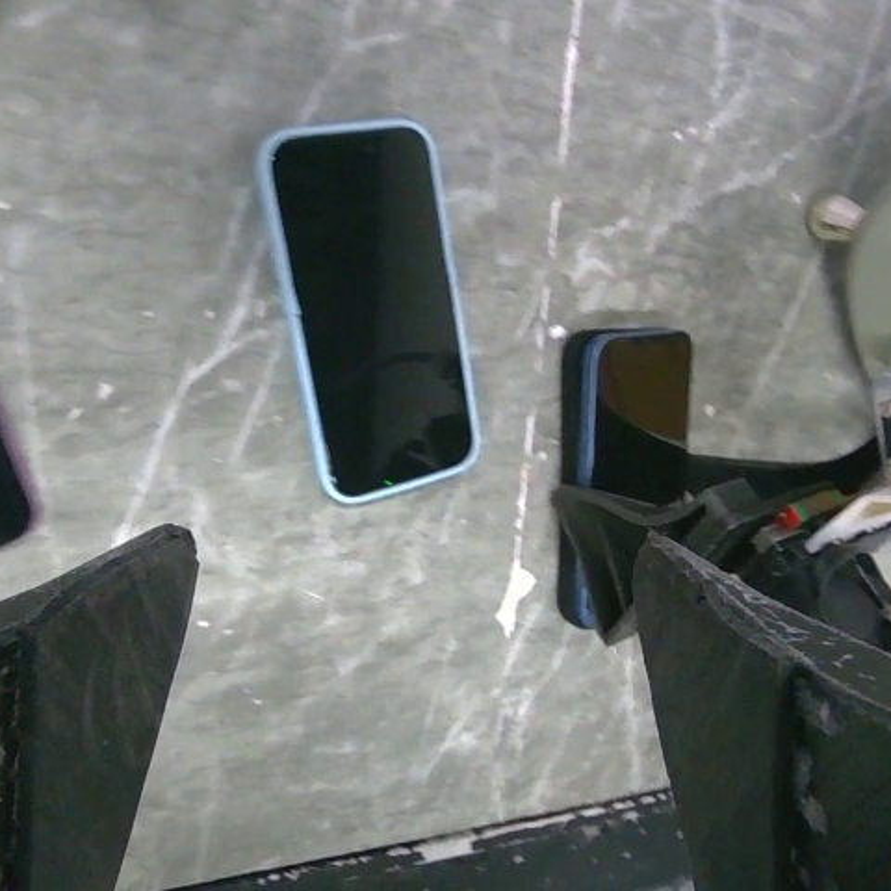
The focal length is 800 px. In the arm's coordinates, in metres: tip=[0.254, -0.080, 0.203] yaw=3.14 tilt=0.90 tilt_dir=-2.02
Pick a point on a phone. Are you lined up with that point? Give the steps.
Phone: pixel (349, 175)
Where the gripper would land if it went straight down: (198, 446)
Offset right in the picture ≈ 0.058 m
Offset up in the picture ≈ 0.108 m
Picture right, in the arm's axes = (cos(yaw), sin(yaw)) = (cos(3.14), sin(3.14)) = (-1.000, 0.002)
Picture up, in the arm's axes = (-sin(yaw), cos(yaw)) = (-0.002, -1.000)
Move = offset right × picture right + offset up × picture up = 0.058 × (-1.000, 0.002) + 0.108 × (-0.002, -1.000) = (-0.058, -0.108) m
Goal = tip + move = (0.254, -0.080) + (-0.058, -0.108) = (0.196, -0.188) m
Length of the move = √((-0.058)² + (-0.108)²) = 0.123 m
Lined up (within 0.02 m)? 0.123 ≥ 0.02, so no
